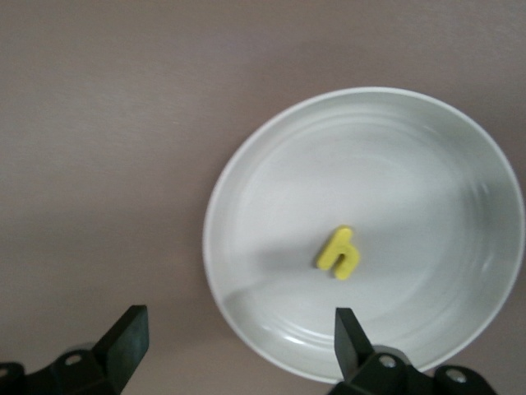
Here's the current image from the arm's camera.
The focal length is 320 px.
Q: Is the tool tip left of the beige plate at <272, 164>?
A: yes
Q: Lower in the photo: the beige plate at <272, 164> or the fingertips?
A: the fingertips
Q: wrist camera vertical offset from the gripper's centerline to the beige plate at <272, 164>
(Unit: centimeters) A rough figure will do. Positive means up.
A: 8
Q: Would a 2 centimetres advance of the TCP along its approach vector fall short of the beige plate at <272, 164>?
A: yes
